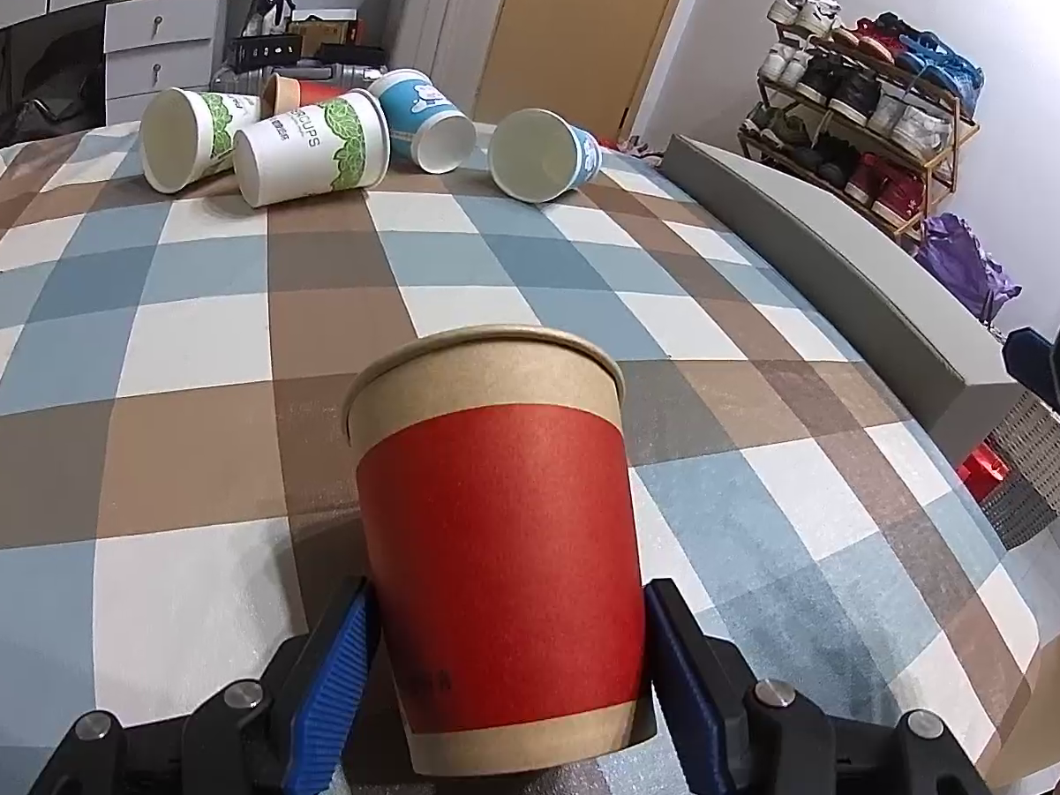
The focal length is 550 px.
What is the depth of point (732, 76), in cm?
161.6
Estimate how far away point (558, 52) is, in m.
1.747
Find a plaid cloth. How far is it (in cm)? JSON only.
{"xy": [78, 485], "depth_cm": 13.5}
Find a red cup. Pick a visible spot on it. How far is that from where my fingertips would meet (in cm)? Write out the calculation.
Where the fingertips would meet: at (507, 596), depth ≈ 13.1 cm
Red cup: at (486, 438), depth ≈ 9.9 cm
Forward = object depth - fingertip depth = 9.9 - 13.1 = -3.2 cm
Right of the fingertips ≈ -0.4 cm
Down from the fingertips ≈ -3.8 cm
Distance = √(forward² + right² + down²) = √((-3.2)² + (-0.4)² + (-3.8)²) = 5.0 cm
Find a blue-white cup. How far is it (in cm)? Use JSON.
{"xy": [432, 135], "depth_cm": 33.6}
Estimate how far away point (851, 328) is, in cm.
37.1
